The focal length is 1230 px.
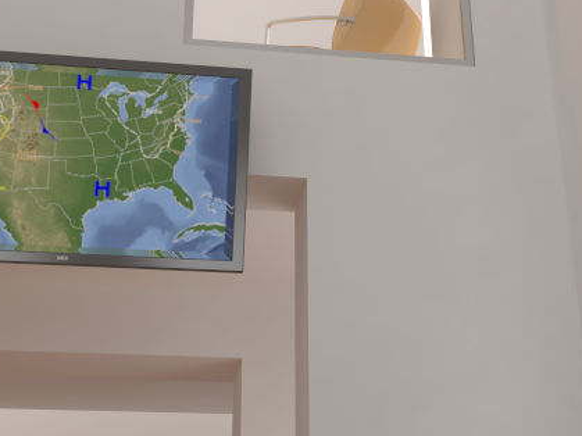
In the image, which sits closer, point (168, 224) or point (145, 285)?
point (168, 224)

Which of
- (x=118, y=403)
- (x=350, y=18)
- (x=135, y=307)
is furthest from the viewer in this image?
(x=118, y=403)

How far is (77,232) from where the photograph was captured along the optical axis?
188 inches

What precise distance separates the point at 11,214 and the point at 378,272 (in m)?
1.45

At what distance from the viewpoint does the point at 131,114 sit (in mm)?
4869

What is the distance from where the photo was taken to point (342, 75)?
210 inches

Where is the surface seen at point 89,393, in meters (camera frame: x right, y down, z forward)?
(-1.49, 1.29, 9.41)

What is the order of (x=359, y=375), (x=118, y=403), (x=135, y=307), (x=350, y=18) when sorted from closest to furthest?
(x=359, y=375) → (x=350, y=18) → (x=135, y=307) → (x=118, y=403)

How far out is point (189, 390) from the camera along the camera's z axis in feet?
30.8

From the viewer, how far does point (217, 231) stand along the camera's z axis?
485 centimetres

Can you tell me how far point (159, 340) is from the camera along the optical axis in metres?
7.30

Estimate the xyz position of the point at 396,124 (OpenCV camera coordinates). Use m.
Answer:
(0.45, -0.40, 5.27)

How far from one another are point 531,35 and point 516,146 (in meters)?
0.60

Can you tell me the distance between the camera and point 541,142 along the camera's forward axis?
5.34 m

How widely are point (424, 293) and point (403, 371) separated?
34 cm

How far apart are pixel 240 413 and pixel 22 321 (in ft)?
4.44

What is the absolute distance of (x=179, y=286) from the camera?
7.39 meters

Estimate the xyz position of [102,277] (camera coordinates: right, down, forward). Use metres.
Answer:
(-1.08, 0.33, 7.23)

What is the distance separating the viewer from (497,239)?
5.12m

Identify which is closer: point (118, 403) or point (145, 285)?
point (145, 285)

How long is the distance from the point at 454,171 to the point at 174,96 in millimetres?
1237

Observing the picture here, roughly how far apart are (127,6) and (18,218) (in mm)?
1119

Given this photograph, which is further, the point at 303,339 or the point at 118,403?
the point at 118,403
